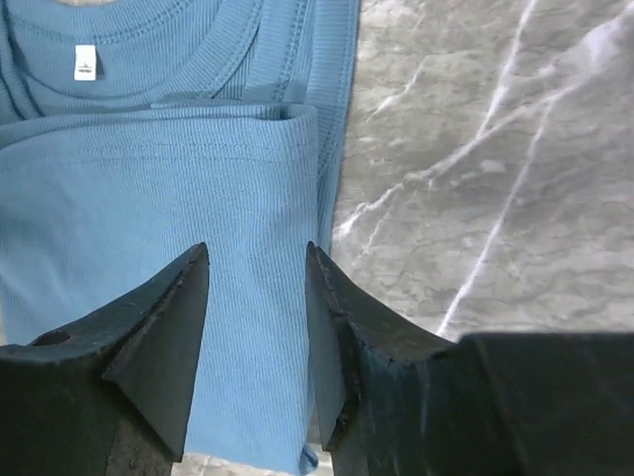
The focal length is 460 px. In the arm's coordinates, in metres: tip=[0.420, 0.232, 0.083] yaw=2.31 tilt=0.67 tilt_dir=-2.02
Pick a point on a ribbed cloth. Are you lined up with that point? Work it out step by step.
Ribbed cloth: pixel (204, 136)
Spot straight below the gripper: (289, 216)
Gap right in the image: about -0.037 m
Gap up in the image: about 0.032 m
Image right, in the arm's axes = (cos(yaw), sin(yaw)) = (cos(2.31), sin(2.31)) = (-0.674, 0.739)
Image up, in the arm's axes = (-sin(yaw), cos(yaw)) = (-0.739, -0.674)
Move = gap right * image right + gap up * image up = -0.037 * (-0.674, 0.739) + 0.032 * (-0.739, -0.674) = (0.001, -0.049) m
Target = tip + move = (0.420, 0.232) + (0.001, -0.049) = (0.421, 0.183) m
Distance to move = sqrt(0.001^2 + (-0.049)^2) = 0.049 m
Lined up (within 0.02 m)? 0.049 >= 0.02, so no
